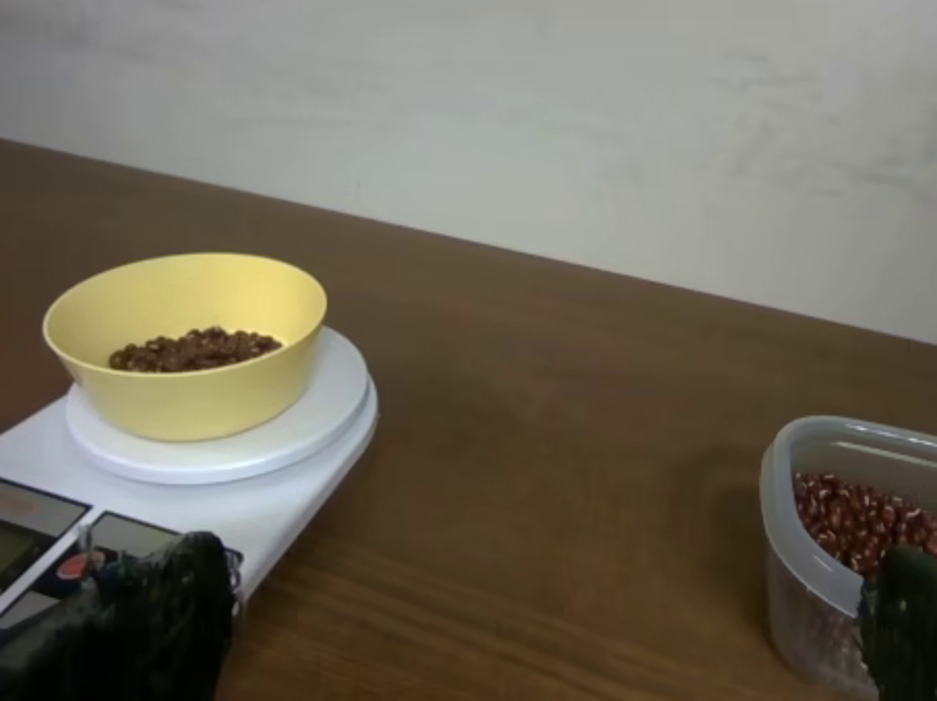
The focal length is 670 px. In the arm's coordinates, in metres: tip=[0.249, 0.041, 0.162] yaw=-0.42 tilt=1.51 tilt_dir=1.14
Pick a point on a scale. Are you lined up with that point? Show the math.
Scale: at (63, 476)
Going straight down, the gripper lands: below the picture
Gap right in the picture ≈ -0.205 m
Gap up in the picture ≈ 0.162 m
Picture right, in the arm's axes = (cos(yaw), sin(yaw)) = (cos(-0.42), sin(-0.42)) = (0.913, -0.408)
Picture up, in the arm's axes = (-sin(yaw), cos(yaw)) = (0.408, 0.913)
Move = gap right · picture right + gap up · picture up = -0.205 · (0.913, -0.408) + 0.162 · (0.408, 0.913) = (-0.121, 0.232) m
Goal = tip + move = (0.249, 0.041) + (-0.121, 0.232) = (0.128, 0.273) m
Length of the move = √((-0.121)² + 0.232²) = 0.262 m
Lined up (within 0.02 m)? 0.262 ≥ 0.02, so no
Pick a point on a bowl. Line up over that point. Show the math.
Bowl: at (164, 296)
Going straight down, the gripper lands: below the picture
Gap right in the picture ≈ -0.201 m
Gap up in the picture ≈ 0.257 m
Picture right, in the arm's axes = (cos(yaw), sin(yaw)) = (cos(-0.42), sin(-0.42)) = (0.913, -0.408)
Picture up, in the arm's axes = (-sin(yaw), cos(yaw)) = (0.408, 0.913)
Move = gap right · picture right + gap up · picture up = -0.201 · (0.913, -0.408) + 0.257 · (0.408, 0.913) = (-0.079, 0.317) m
Goal = tip + move = (0.249, 0.041) + (-0.079, 0.317) = (0.170, 0.358) m
Length of the move = √((-0.079)² + 0.317²) = 0.327 m
Lined up to begin with (within 0.02 m)? 0.327 ≥ 0.02, so no
